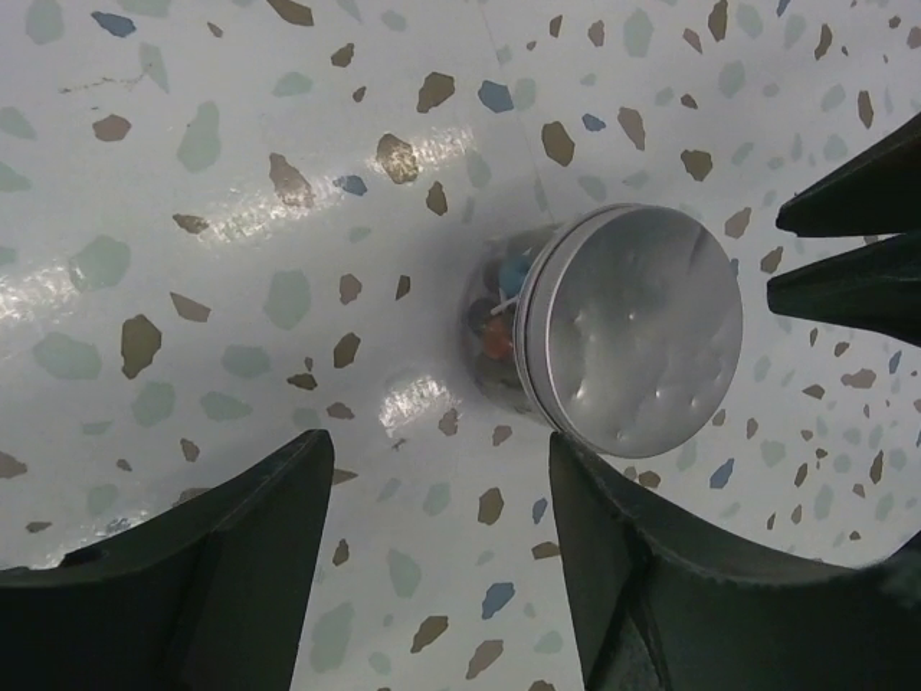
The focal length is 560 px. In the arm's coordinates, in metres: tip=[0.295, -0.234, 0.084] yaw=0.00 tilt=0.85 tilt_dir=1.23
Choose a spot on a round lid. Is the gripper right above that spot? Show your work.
Round lid: at (631, 324)
Where the gripper would land: (378, 404)
Error right in the picture: about 0.066 m
Error up in the picture: about 0.031 m
Picture right, in the arm's axes = (cos(yaw), sin(yaw)) = (cos(0.00), sin(0.00)) = (1.000, 0.000)
Picture up, in the arm's axes = (-sin(yaw), cos(yaw)) = (0.000, 1.000)
Move = error right * picture right + error up * picture up = 0.066 * (1.000, 0.000) + 0.031 * (0.000, 1.000) = (0.066, 0.031) m
Target = tip + move = (0.295, -0.234) + (0.066, 0.031) = (0.361, -0.203) m
Distance to move = sqrt(0.066^2 + 0.031^2) = 0.073 m
Lined up (within 0.02 m)? 0.073 >= 0.02, so no
